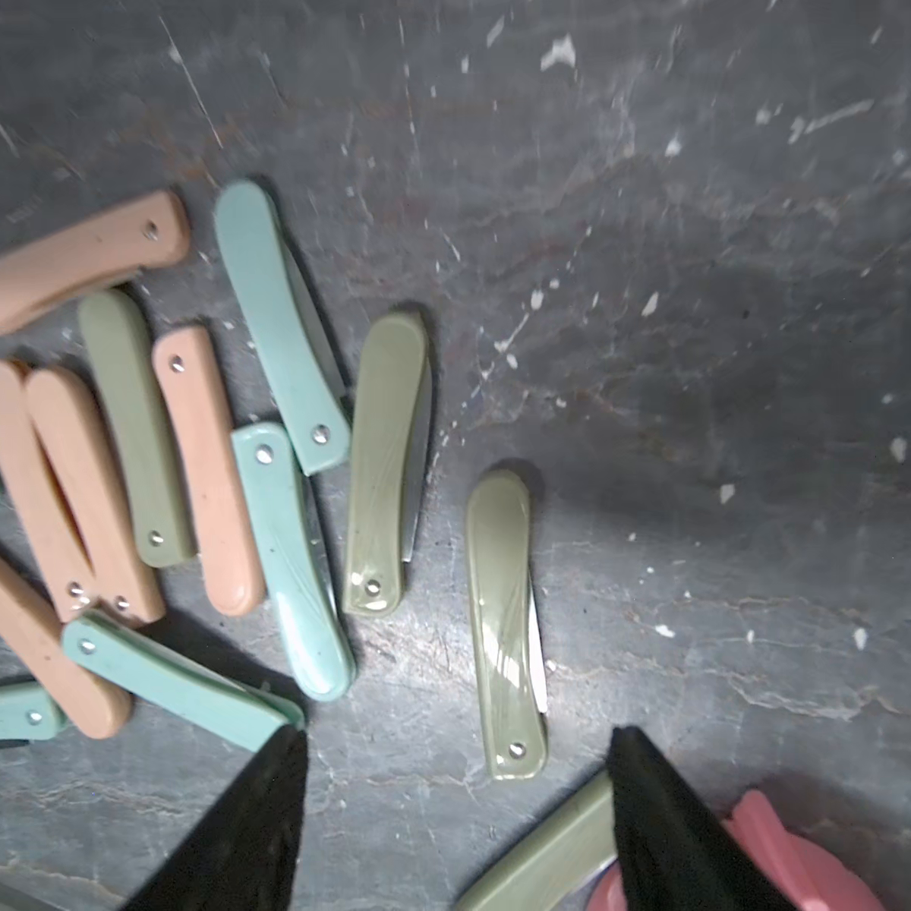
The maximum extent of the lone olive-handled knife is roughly 11 centimetres.
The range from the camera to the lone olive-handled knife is 18 centimetres.
